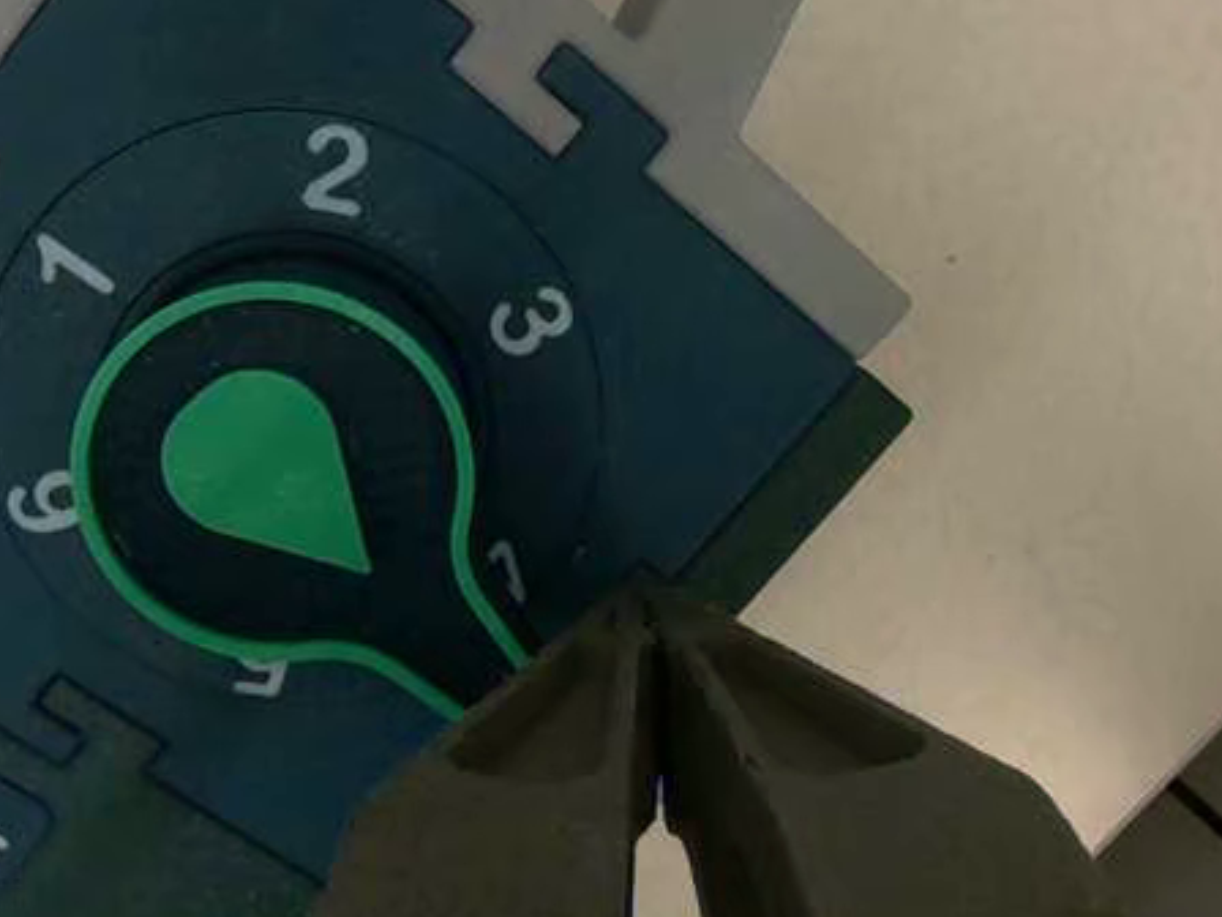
20 millimetres wide hole, the knob pass or not
Answer: No.
Tell me the distance from the viewpoint to the knob. No need to be exact.
Answer: Around 125 millimetres.
